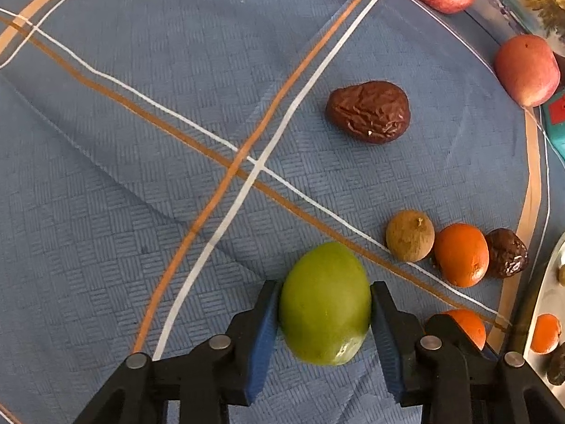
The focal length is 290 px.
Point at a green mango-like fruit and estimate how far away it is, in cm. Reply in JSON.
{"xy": [324, 301], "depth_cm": 10.1}
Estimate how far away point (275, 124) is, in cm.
13.6
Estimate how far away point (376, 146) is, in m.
0.16
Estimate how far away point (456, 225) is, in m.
0.15
